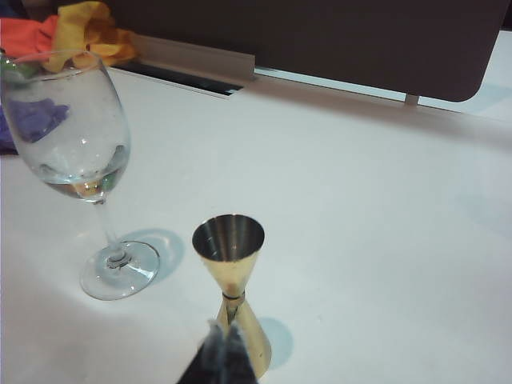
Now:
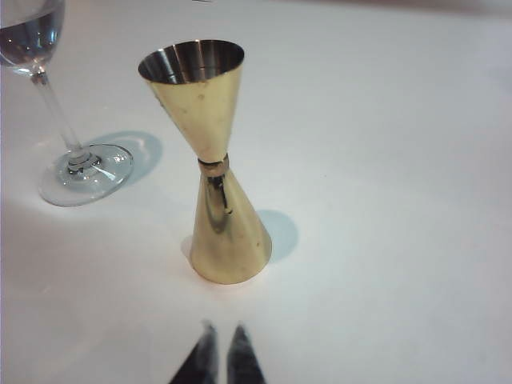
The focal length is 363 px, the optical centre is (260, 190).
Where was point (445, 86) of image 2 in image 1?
[421, 208]
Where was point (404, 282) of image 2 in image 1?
out of view
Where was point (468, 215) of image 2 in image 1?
[430, 337]
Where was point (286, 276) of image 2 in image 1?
[281, 383]
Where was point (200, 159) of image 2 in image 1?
[224, 294]
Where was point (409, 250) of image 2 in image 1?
[381, 367]
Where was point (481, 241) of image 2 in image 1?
[438, 362]
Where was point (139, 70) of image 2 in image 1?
[192, 241]
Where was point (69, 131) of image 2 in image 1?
[113, 237]
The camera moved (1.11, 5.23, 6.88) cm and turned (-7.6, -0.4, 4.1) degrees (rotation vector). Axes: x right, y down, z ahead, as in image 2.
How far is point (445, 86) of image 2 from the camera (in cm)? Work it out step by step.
Match in image 1: (421, 208)
Lens distortion: small
Corrected for the turn = (421, 208) rotated by (7.6, 0.4, -4.1) degrees = (424, 148)
Parallax in y = 148 - 86 = 62 px
Pixels from centre = 148 - 190 = -42 px
Depth = (focal length * move down - pixels from centre * move ahead) / parallax = (363 * 5.23 - (-42) * 6.88) / 62 = (1898.49 - (-288.96)) / 62 = 2187.45 / 62 = 35.3 cm
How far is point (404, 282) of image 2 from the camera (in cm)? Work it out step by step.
Match in image 1: out of view, so can't triangulate
Estimated depth ~ 20.5 cm
